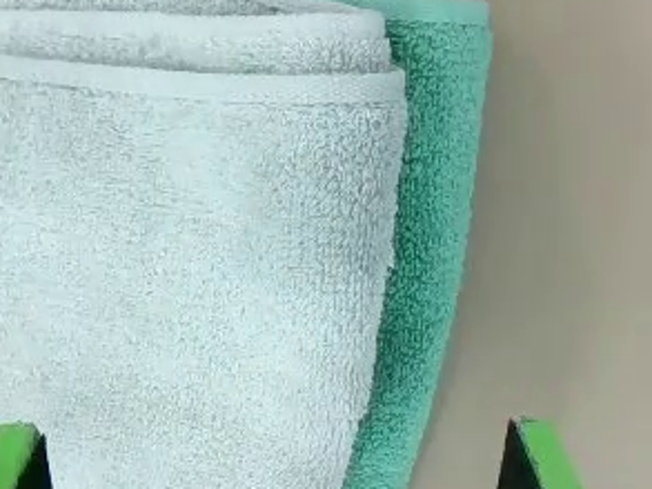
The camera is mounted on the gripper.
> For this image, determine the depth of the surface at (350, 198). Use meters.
roughly 0.212 m
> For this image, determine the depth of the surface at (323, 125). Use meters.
roughly 0.208 m
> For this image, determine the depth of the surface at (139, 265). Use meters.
roughly 0.222 m
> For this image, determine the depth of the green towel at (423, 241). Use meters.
roughly 0.230 m
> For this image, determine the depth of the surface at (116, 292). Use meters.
roughly 0.224 m
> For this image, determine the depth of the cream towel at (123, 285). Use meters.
roughly 0.224 m
